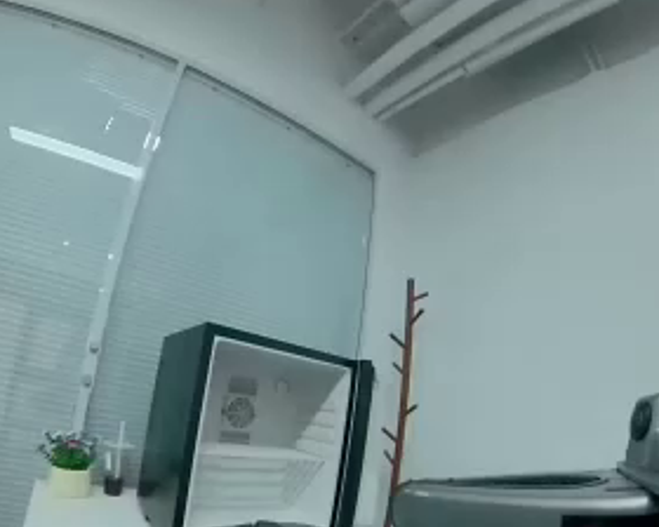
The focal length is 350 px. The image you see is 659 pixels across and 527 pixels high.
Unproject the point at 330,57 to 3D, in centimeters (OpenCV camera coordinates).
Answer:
(3.9, -118.9, 201.0)

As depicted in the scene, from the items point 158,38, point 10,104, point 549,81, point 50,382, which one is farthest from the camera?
point 549,81

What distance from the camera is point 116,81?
1.170m

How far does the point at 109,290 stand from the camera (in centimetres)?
96.4

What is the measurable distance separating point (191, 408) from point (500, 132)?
1904 millimetres

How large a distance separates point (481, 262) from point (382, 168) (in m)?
0.758

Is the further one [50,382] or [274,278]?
[274,278]

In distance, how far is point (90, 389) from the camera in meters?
0.842

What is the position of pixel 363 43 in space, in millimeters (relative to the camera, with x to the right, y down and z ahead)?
(247, -1380, 2176)

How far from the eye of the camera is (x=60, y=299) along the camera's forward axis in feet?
2.842

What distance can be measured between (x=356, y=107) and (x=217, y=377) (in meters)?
1.720

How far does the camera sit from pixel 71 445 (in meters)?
0.680

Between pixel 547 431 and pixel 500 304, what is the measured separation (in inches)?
20.99

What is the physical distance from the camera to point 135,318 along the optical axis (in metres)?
0.999

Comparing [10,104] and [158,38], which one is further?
[158,38]

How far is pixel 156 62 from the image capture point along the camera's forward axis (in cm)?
130.4

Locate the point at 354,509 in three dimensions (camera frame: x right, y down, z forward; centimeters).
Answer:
(8.1, 57.5, 72.0)

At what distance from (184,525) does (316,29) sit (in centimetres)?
241.0

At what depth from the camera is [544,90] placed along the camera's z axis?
168.3cm

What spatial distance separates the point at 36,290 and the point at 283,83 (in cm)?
143.1

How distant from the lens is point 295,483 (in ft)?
2.724

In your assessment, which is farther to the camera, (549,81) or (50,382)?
(549,81)

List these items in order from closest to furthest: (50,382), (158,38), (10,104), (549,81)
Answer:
1. (50,382)
2. (10,104)
3. (158,38)
4. (549,81)
